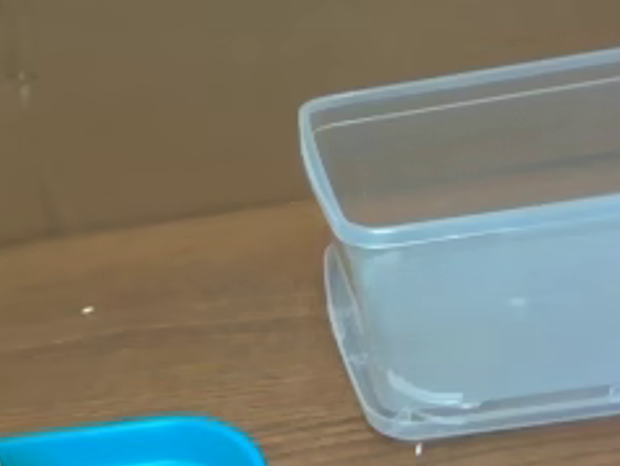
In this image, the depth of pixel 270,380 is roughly 43.9 centimeters.
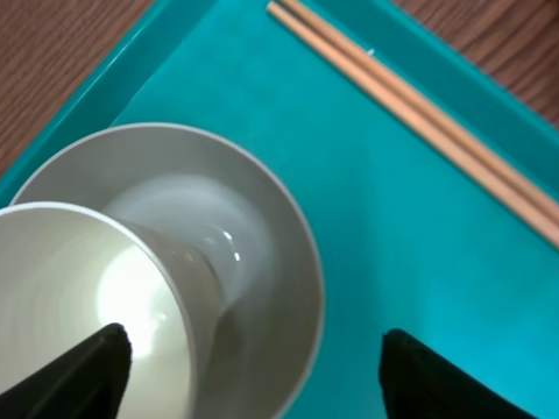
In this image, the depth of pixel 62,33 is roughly 18.4 centimeters.
